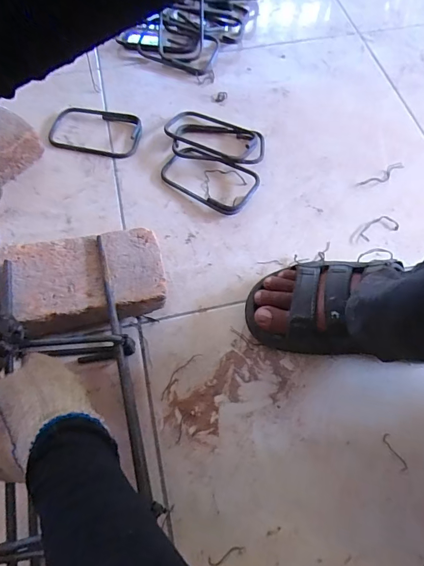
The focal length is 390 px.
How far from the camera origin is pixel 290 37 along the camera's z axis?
29.12 inches

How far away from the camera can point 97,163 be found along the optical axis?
59.9 cm

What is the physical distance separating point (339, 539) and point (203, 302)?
29.1 centimetres

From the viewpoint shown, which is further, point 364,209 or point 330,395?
point 364,209

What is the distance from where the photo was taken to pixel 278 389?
0.453m

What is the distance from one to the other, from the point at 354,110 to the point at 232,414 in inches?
21.11

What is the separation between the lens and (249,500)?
15.99 inches

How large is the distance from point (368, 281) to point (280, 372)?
0.482ft

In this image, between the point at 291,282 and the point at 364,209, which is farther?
the point at 364,209

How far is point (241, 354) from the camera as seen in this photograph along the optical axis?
1.548 ft

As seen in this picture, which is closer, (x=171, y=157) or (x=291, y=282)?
(x=291, y=282)

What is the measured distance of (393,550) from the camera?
385 millimetres

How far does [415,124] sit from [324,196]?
22.6 cm

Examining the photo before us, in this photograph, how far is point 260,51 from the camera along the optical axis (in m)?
0.719

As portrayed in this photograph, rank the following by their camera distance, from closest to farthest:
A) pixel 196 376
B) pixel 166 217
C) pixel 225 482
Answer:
pixel 225 482 < pixel 196 376 < pixel 166 217

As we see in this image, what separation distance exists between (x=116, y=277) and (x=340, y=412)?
297 millimetres

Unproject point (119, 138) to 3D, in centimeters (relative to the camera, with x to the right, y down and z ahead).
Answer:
(-14.6, -22.7, 61.2)

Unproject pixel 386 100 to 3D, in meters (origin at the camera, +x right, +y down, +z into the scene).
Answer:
(0.300, -0.312, 0.670)

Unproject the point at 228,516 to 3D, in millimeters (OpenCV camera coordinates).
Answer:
(17, 238, 399)

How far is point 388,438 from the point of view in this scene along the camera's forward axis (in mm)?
432

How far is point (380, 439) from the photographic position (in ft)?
1.414

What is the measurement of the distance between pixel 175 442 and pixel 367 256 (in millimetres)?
333

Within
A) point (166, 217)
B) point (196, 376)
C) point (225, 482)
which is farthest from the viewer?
point (166, 217)
